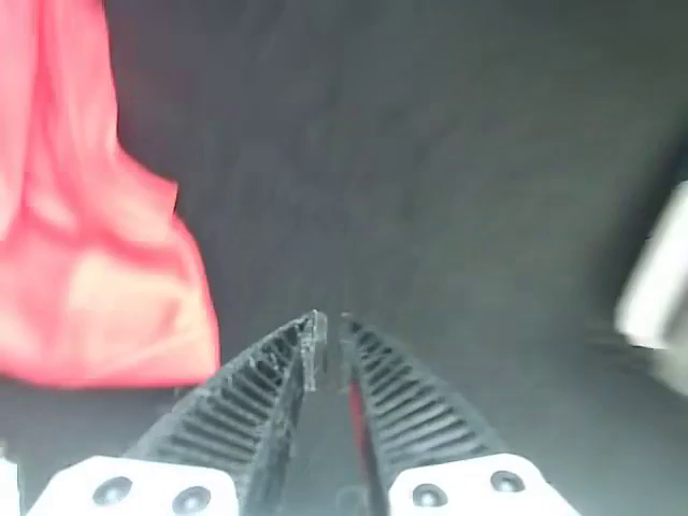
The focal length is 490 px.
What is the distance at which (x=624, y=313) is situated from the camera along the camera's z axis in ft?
0.846

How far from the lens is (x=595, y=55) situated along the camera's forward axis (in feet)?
0.898

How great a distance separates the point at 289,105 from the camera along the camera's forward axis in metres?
0.276

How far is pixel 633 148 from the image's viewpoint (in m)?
0.274

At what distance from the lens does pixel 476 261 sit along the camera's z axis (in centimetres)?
27.6

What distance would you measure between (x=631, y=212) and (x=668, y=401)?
11.0 cm

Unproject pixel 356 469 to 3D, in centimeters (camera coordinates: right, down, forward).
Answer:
(1.0, 12.5, 28.0)

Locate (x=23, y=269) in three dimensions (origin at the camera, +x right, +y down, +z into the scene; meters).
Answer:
(-0.182, 0.011, 0.283)

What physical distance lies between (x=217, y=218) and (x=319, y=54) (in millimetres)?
109

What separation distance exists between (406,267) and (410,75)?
4.24 inches

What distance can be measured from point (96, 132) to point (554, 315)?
0.912ft

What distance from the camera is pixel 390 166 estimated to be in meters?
0.276

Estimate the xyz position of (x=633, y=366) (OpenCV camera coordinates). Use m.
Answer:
(0.167, 0.065, 0.278)

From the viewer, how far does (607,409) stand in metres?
0.279

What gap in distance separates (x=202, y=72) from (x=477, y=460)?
0.850 feet

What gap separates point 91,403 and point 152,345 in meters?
0.049

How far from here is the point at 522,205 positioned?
0.903ft

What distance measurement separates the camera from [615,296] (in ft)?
0.907
